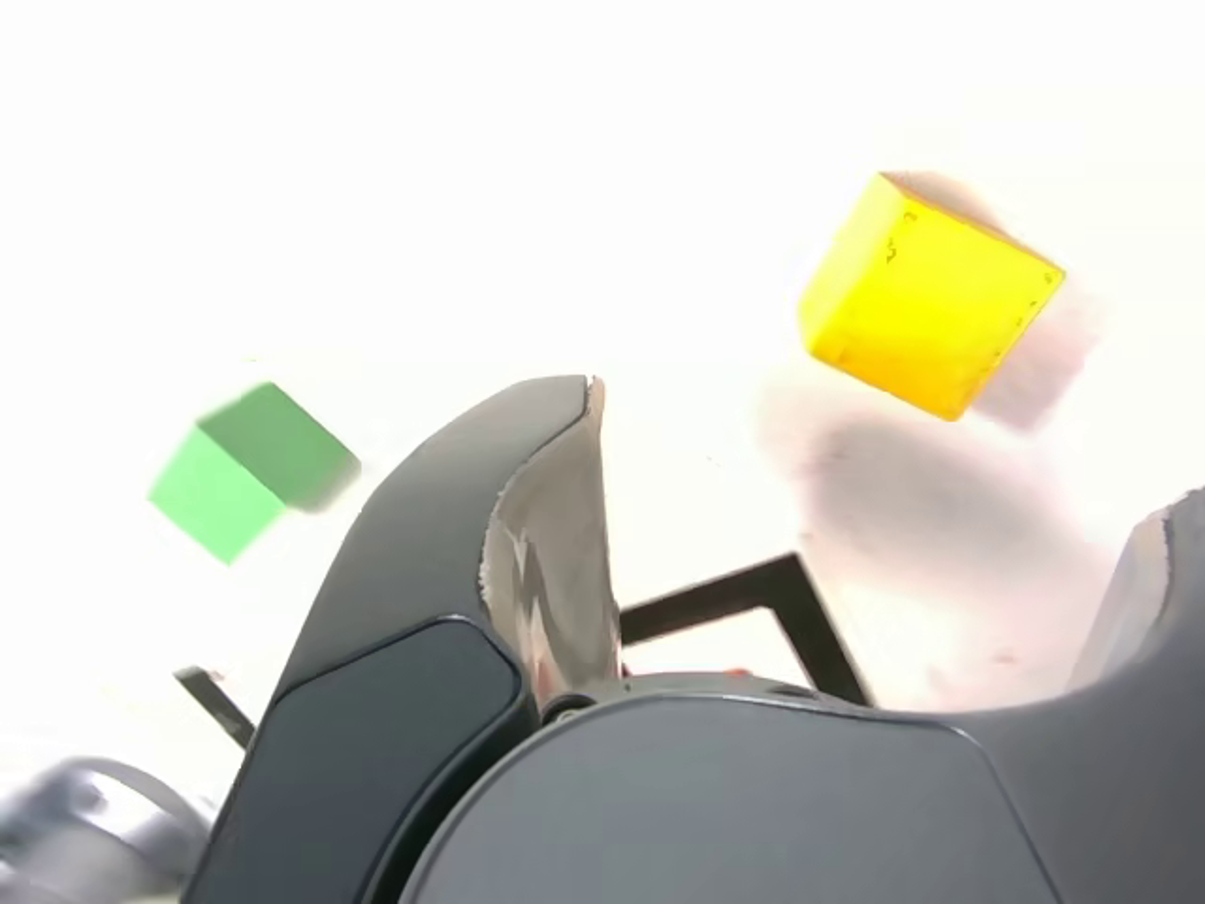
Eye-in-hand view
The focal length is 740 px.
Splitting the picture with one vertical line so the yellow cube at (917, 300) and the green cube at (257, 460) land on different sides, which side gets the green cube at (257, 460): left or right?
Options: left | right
left
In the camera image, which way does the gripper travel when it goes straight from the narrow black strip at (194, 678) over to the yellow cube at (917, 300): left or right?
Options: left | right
right
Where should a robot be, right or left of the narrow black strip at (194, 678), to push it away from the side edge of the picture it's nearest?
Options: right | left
left
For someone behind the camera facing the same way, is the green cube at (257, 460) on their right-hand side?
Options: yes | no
no
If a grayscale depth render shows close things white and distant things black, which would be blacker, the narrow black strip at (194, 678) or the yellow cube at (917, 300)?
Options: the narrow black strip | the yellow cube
the narrow black strip
